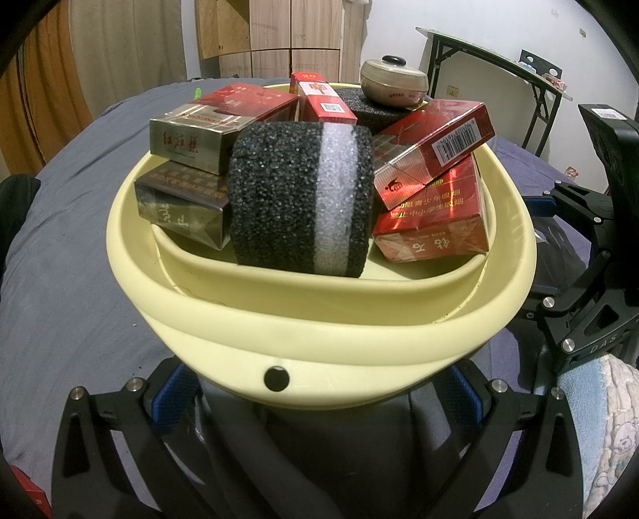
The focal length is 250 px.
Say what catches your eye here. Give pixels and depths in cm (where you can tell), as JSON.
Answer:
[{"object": "red pack", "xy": [433, 148], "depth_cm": 10.5}, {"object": "yellow basin", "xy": [320, 339], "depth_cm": 6.1}, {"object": "black foam roll", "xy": [300, 200], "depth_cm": 8.1}, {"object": "small lidded pot", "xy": [393, 82], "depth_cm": 13.1}, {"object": "larger red carton", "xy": [433, 220]}]

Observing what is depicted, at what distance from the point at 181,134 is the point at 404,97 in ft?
0.490

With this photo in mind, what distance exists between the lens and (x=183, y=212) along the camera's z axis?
0.102 metres

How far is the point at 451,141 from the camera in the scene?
0.338ft

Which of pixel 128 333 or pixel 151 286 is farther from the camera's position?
pixel 128 333

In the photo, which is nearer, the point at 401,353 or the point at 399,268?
the point at 401,353

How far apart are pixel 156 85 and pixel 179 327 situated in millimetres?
2028

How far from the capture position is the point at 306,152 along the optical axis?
79 millimetres

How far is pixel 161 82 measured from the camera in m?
1.148

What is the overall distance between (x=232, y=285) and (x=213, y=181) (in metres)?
0.052

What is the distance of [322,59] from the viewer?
4.096 feet

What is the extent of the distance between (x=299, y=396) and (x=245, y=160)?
79 mm

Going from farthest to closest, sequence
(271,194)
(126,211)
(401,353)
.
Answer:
1. (126,211)
2. (271,194)
3. (401,353)

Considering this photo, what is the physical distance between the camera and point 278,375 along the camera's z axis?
62 millimetres

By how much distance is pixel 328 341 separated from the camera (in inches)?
2.40

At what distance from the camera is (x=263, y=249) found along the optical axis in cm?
9.0

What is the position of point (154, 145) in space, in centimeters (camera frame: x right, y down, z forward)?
(-9.9, -7.0, 11.1)

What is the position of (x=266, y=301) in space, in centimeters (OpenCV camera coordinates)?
(-2.1, 1.7, 9.6)
